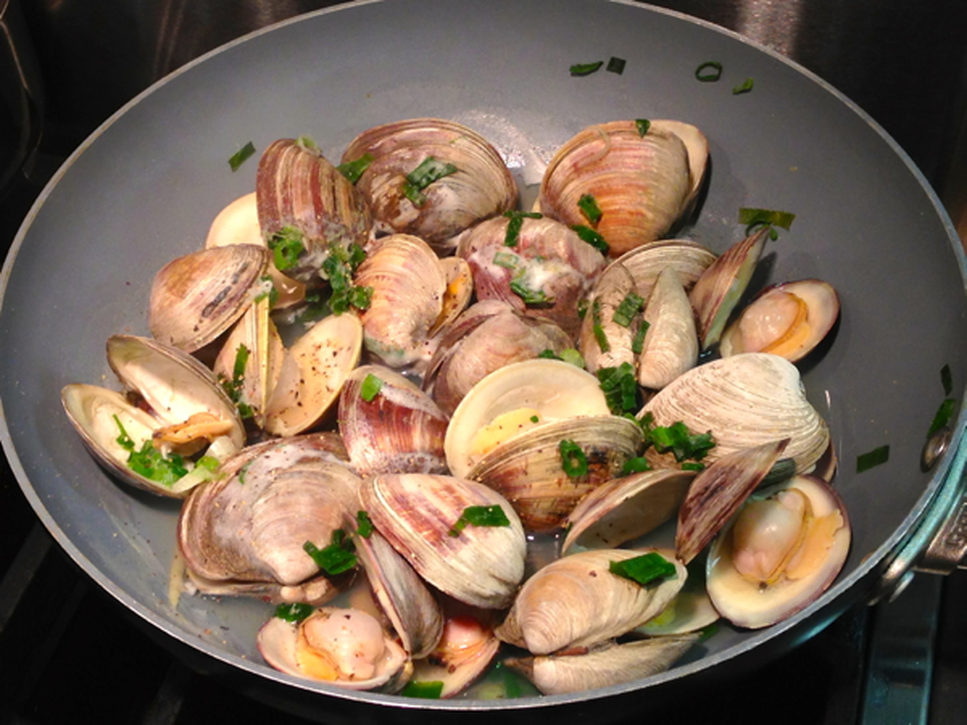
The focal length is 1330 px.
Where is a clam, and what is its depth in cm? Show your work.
Pixel: (743, 408)
Edges: (651, 398), (821, 418)
Span in the image = sqrt((821 - 651)^2 + (418 - 398)^2) = 171 px
Physical span ≈ 5.4 cm
Depth = focal length * physical span / span in the image = 1330 * 5.4 / 171 = 42.0 cm
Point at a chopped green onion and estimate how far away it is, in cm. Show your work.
Pixel: (643, 567)
Edges: (608, 569), (674, 567)
Span in the image = sqrt((674 - 608)^2 + (569 - 567)^2) = 66 px
Physical span ≈ 1.9 cm
Depth = focal length * physical span / span in the image = 1330 * 1.9 / 66 = 38.3 cm
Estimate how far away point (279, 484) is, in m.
0.42
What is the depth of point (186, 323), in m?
0.46
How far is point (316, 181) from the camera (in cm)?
47.7
